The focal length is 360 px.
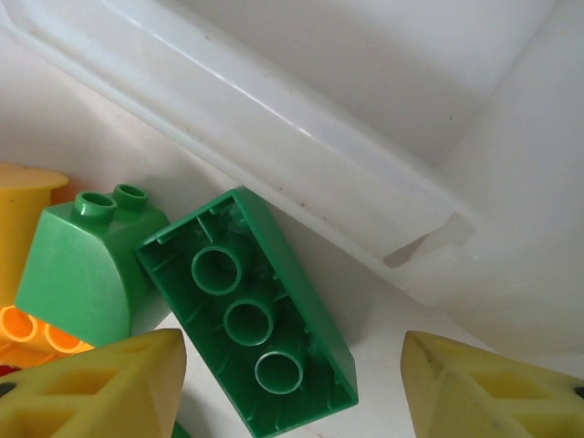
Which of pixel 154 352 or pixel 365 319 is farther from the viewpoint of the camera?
pixel 365 319

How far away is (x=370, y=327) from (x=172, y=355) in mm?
61

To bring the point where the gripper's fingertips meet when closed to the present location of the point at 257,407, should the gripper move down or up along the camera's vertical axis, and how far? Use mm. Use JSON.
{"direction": "down", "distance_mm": 19}

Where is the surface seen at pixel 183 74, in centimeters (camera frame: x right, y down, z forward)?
(-3.1, -4.2, 10.4)

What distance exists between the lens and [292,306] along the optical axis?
0.103 metres

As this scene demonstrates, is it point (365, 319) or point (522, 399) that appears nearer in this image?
point (522, 399)

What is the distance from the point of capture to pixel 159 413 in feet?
0.253

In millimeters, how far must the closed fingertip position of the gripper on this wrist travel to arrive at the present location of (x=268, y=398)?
20

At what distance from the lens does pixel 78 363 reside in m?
0.072

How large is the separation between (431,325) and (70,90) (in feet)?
0.434

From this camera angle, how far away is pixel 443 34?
9.4 centimetres

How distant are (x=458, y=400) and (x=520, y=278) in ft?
0.186

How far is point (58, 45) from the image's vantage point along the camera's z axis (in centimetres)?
10.6

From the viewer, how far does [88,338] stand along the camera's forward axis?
0.294 ft

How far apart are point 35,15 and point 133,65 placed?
33 mm

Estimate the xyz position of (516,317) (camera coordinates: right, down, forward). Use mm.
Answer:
(68, 30, 107)

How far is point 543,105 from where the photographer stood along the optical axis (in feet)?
0.305

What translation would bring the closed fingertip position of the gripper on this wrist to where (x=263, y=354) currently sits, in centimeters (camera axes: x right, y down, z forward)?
(-0.9, 0.2, 0.1)

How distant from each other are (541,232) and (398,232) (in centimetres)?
4.0

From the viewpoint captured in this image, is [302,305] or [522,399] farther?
[302,305]

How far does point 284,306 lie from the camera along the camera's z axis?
10.2 centimetres

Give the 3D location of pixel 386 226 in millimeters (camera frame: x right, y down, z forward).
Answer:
(28, 2, 106)

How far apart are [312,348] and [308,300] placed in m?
0.015

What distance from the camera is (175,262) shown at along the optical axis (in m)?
0.097

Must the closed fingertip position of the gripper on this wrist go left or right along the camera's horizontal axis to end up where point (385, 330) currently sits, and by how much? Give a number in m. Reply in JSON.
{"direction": "right", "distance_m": 0.029}
